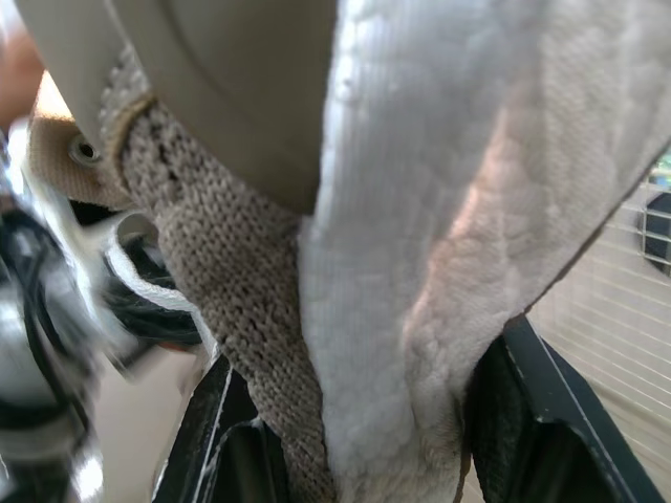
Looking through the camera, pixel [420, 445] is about 0.068 m away.
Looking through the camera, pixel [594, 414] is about 0.061 m away.
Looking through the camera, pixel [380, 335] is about 0.058 m away.
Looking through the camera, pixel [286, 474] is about 0.065 m away.
